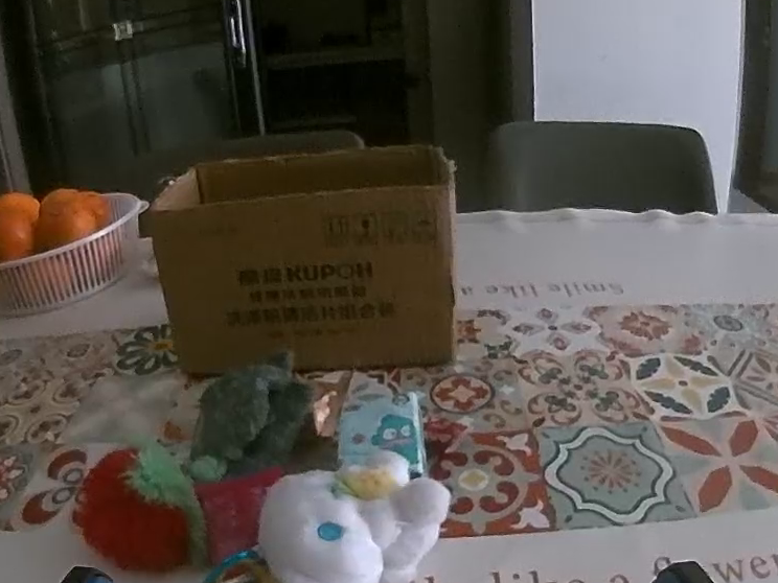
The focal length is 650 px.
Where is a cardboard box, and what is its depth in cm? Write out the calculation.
Pixel: (317, 256)
Edge pixels: (158, 265), (453, 254)
Size in pixels = √((453 − 158)² + (265 − 254)²) = 295 px
True size ≈ 22.7 cm
Depth = focal length × true size / size in pixels = 650 × 22.7 / 295 = 50.0 cm
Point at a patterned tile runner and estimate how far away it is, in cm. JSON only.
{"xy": [584, 416], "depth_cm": 45.6}
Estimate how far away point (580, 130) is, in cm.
89.0
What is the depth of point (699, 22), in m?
1.35
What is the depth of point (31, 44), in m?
1.51
